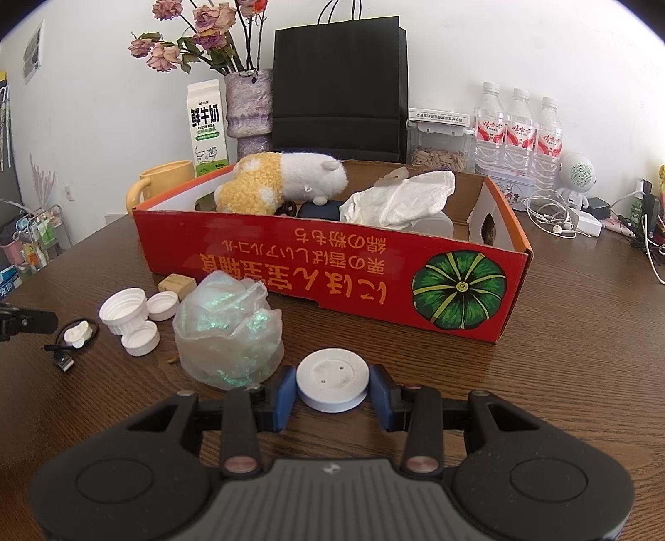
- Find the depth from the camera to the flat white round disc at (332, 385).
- 5 inches.
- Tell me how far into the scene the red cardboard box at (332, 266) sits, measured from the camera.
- 8 inches.
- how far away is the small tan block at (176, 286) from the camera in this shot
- 9 inches.
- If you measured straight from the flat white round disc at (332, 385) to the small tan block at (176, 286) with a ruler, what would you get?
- 7 inches.
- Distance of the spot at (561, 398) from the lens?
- 6 inches.
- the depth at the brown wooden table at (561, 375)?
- 6 inches.
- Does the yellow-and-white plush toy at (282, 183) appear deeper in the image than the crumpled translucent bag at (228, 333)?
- Yes.
